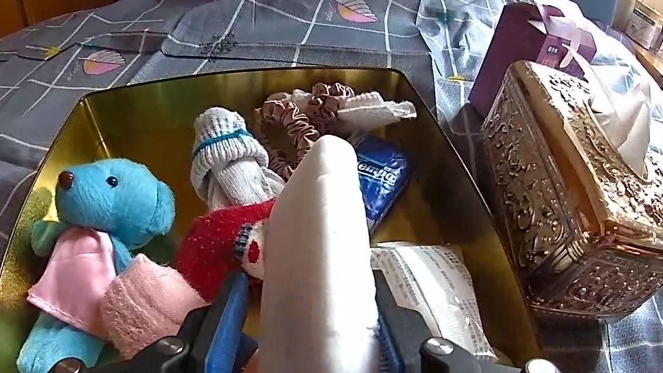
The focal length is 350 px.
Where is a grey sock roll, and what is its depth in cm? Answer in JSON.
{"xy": [226, 158], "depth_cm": 21.9}
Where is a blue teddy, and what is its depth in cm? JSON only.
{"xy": [111, 198], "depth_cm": 17.9}
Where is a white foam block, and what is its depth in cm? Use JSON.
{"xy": [317, 272], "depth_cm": 9.9}
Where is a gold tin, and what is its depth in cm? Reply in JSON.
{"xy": [83, 141], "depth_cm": 25.8}
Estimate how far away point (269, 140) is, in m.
0.275
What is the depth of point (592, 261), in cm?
12.6
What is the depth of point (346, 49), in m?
0.389
